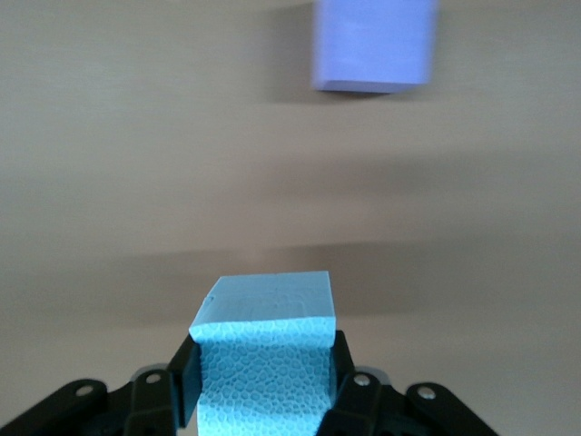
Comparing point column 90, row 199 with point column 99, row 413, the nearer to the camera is point column 99, row 413.
